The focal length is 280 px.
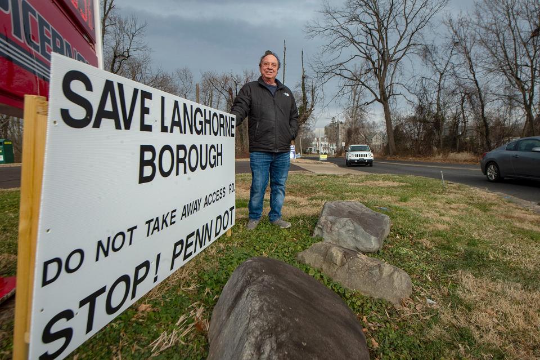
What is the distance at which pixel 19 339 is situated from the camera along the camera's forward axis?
99cm

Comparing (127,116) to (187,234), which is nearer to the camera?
(127,116)

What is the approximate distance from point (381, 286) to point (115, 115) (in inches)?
81.9

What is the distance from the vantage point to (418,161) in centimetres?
2431

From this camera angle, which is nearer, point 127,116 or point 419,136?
point 127,116

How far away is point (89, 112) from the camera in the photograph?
1.15 metres

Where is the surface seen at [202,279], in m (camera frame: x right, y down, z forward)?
(-0.50, 0.74, 2.09)

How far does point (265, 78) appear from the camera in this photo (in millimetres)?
3172

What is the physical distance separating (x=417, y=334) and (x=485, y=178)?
10900 mm

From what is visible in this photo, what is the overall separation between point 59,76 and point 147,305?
55.2 inches

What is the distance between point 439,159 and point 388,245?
2498 centimetres

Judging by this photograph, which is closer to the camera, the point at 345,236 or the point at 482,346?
the point at 482,346

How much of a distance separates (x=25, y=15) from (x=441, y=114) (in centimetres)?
3229

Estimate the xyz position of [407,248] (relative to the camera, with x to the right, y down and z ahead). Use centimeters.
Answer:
(150, 75, 304)

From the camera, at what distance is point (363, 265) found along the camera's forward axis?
2.23 m

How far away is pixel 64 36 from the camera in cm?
227

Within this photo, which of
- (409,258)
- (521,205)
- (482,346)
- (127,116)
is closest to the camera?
(127,116)

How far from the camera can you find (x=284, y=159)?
10.9ft

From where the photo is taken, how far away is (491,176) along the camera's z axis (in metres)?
9.21

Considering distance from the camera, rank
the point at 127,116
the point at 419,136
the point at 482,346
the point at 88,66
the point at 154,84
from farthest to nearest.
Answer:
1. the point at 419,136
2. the point at 154,84
3. the point at 482,346
4. the point at 127,116
5. the point at 88,66

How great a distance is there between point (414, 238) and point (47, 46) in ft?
13.0

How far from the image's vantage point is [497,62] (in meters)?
20.7

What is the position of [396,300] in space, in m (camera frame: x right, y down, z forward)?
(0.94, 0.90, 2.07)
